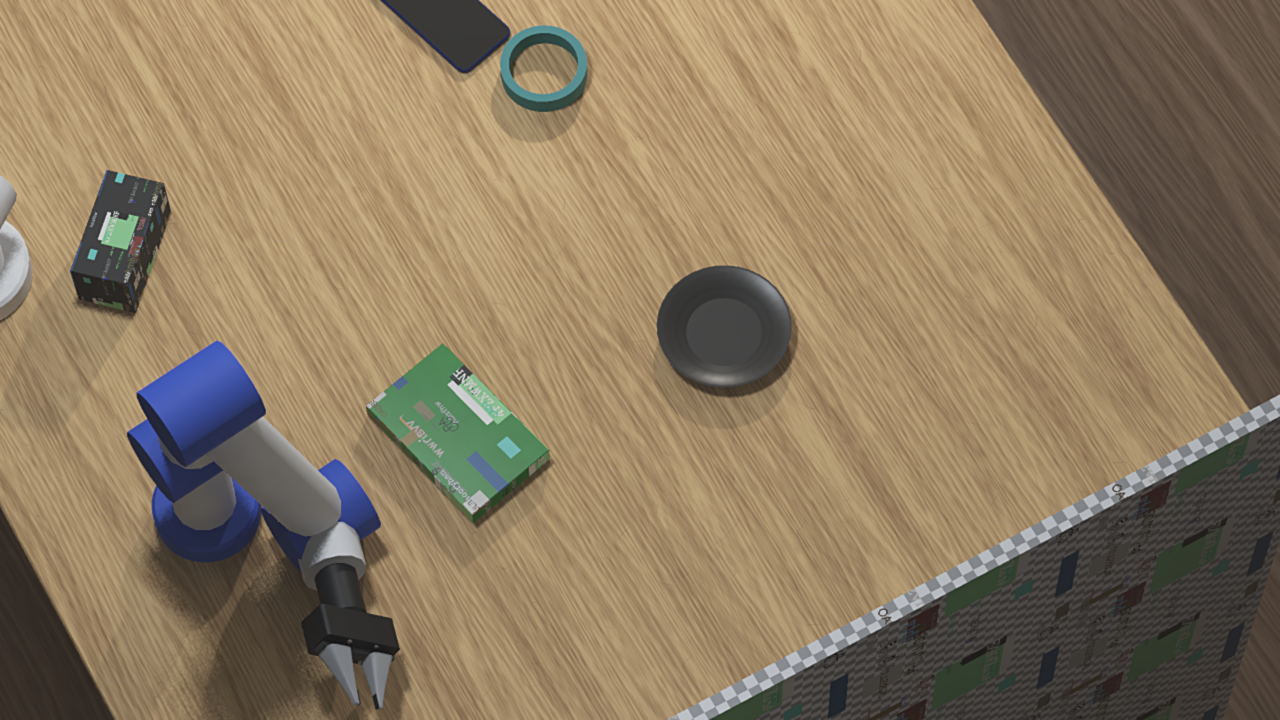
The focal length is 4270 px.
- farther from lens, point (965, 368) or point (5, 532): Point (5, 532)
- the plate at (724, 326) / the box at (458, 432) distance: 0.31 meters
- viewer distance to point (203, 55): 4.70 meters
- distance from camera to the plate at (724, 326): 4.54 meters
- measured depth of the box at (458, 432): 4.47 meters
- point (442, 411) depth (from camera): 4.49 meters
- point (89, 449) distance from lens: 4.50 meters
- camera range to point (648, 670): 4.39 meters
